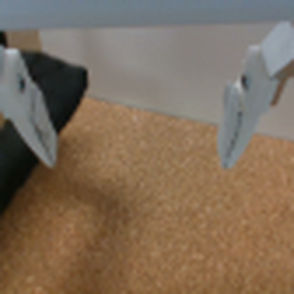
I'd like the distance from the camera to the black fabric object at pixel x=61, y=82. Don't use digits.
twenty-five centimetres

